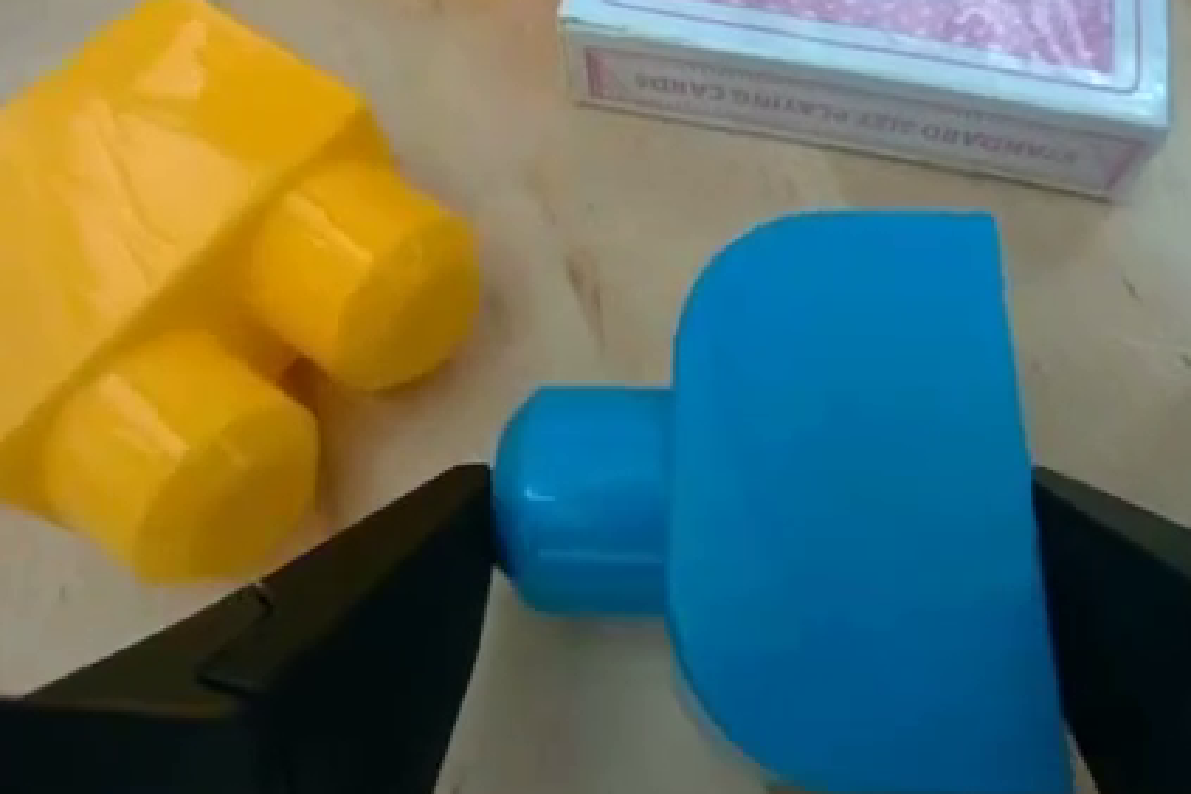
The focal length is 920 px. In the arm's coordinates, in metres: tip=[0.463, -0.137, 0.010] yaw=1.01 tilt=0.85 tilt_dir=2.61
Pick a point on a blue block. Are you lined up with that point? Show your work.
Blue block: at (854, 502)
Going straight down, the gripper lands at: (760, 513)
Error right in the image ~ 0.008 m
Error up in the image ~ -0.004 m
Image right, in the arm's axes = (cos(yaw), sin(yaw)) = (cos(1.01), sin(1.01)) = (0.532, 0.847)
Image up, in the arm's axes = (-sin(yaw), cos(yaw)) = (-0.847, 0.532)
Move = error right * image right + error up * image up = 0.008 * (0.532, 0.847) + (-0.004) * (-0.847, 0.532) = (0.008, 0.005) m
Goal = tip + move = (0.463, -0.137) + (0.008, 0.005) = (0.471, -0.132) m
Distance to move = sqrt(0.008**2 + 0.005**2) = 0.009 m
Lined up (within 0.02 m)? 0.009 < 0.02, so yes
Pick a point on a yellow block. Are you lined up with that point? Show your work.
Yellow block: at (136, 347)
Going straight down, the gripper lands at: (760, 513)
Error right in the image ~ -0.073 m
Error up in the image ~ 0.016 m
Image right, in the arm's axes = (cos(yaw), sin(yaw)) = (cos(1.01), sin(1.01)) = (0.532, 0.847)
Image up, in the arm's axes = (-sin(yaw), cos(yaw)) = (-0.847, 0.532)
Move = error right * image right + error up * image up = -0.073 * (0.532, 0.847) + 0.016 * (-0.847, 0.532) = (-0.052, -0.053) m
Goal = tip + move = (0.463, -0.137) + (-0.052, -0.053) = (0.411, -0.190) m
Distance to move = sqrt((-0.052)**2 + (-0.053)**2) = 0.074 m
Lined up (within 0.02 m)? 0.074 >= 0.02, so no
